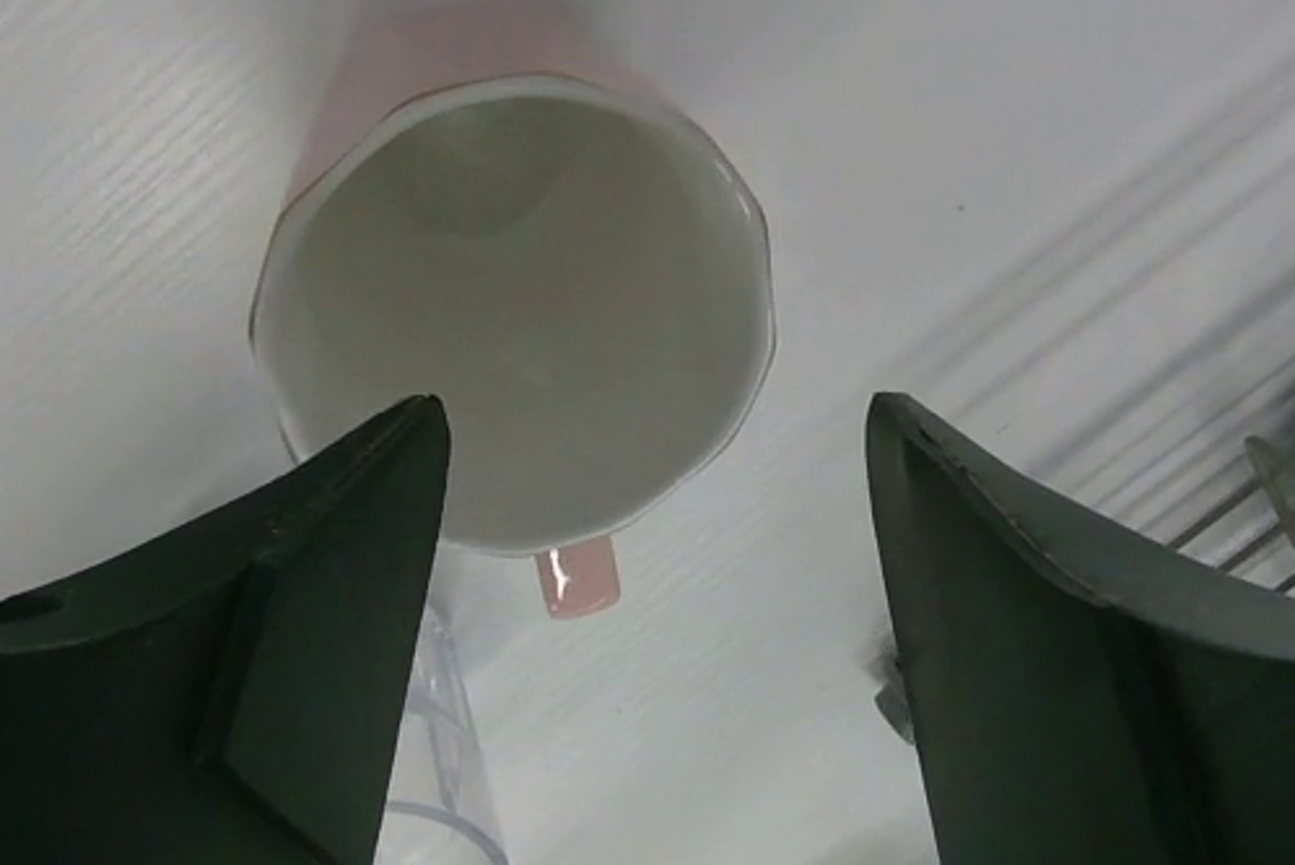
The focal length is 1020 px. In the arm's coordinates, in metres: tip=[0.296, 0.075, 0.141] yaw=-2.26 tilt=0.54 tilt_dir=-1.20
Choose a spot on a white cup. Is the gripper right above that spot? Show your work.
White cup: pixel (515, 237)
Where the gripper would land: (525, 186)
Offset right in the picture ≈ -0.004 m
Offset up in the picture ≈ -0.012 m
Picture right, in the arm's axes = (cos(yaw), sin(yaw)) = (cos(-2.26), sin(-2.26)) = (-0.636, -0.772)
Picture up, in the arm's axes = (-sin(yaw), cos(yaw)) = (0.772, -0.636)
Move = offset right · picture right + offset up · picture up = -0.004 · (-0.636, -0.772) + (-0.012) · (0.772, -0.636) = (-0.007, 0.011) m
Target = tip + move = (0.296, 0.075) + (-0.007, 0.011) = (0.289, 0.086) m
Distance to move = √((-0.007)² + 0.011²) = 0.013 m
Lined up (within 0.02 m)? 0.013 < 0.02, so yes
